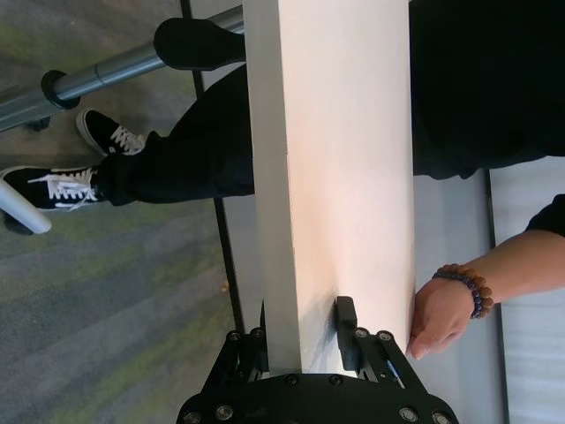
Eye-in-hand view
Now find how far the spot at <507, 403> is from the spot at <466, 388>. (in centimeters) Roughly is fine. The distance is about 12cm.
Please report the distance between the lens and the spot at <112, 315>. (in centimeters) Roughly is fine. Around 97cm.
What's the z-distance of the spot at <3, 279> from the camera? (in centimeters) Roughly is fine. Looks like 74cm.
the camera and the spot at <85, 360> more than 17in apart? Yes.
